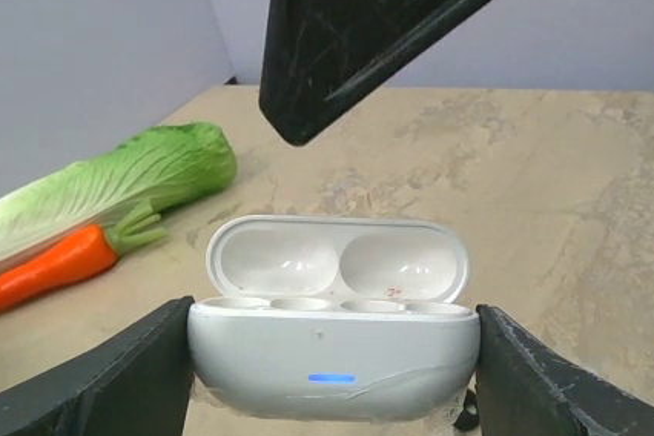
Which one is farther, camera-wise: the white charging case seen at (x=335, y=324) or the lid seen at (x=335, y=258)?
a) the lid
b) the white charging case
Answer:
a)
